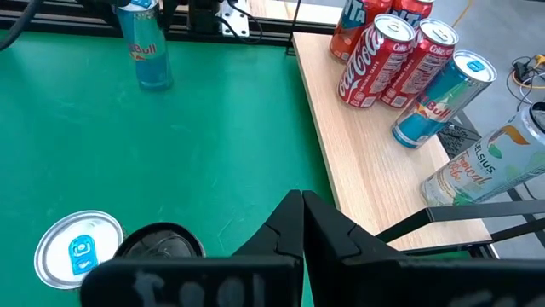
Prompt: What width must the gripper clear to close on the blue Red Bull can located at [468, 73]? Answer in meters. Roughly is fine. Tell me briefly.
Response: The estimated width of the blue Red Bull can located at [468, 73] is 0.05 m.

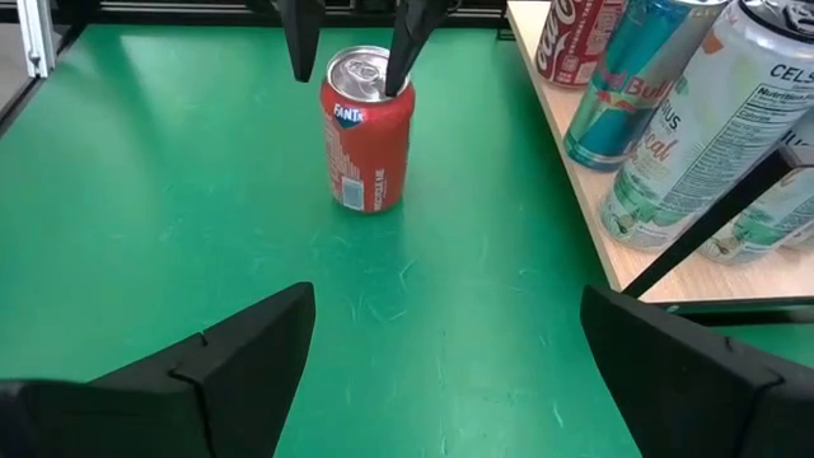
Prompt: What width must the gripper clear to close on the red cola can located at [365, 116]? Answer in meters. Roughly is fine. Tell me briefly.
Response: The estimated width of the red cola can located at [365, 116] is 0.06 m.

